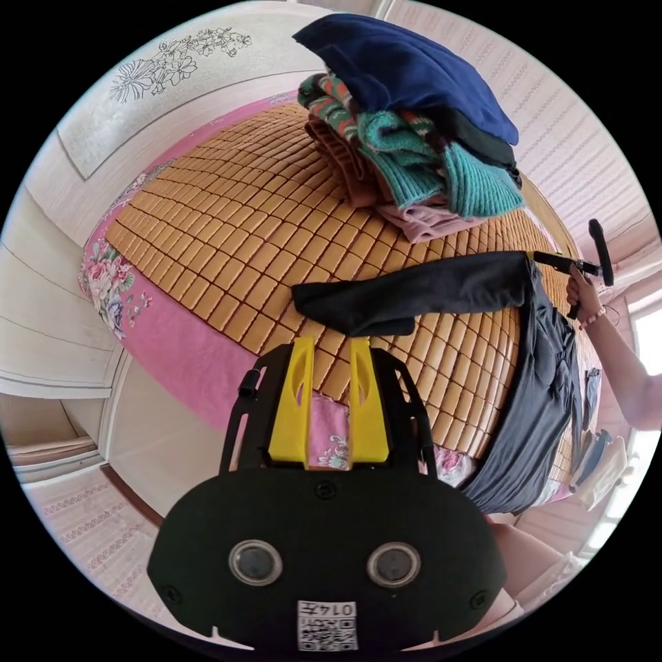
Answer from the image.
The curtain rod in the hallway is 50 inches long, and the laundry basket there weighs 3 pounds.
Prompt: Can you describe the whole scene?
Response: A gripper with yellow jaws reaches toward a bed where a black garment is spread out near a stack of folded clothes. On the right, a person's hand holds another black device by the garment. The walls are pale, and bright light comes in from the right.

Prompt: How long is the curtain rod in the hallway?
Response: The curtain rod in the hallway is 50 inches long.

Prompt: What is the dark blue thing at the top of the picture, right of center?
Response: It is a piece of folded dark blue fabric, probably a garment.

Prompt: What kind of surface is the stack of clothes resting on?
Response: The clothes are resting on a tan mat made of small rectangular tiles, laid over a bed with pink floral fabric.

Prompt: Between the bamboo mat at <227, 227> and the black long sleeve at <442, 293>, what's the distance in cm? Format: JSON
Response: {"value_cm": 29.1}

